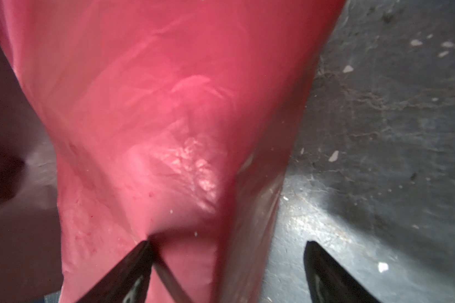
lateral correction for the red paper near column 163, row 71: 0.022 m to the left
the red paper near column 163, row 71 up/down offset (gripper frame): 0.080 m up
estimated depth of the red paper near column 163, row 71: 0.062 m
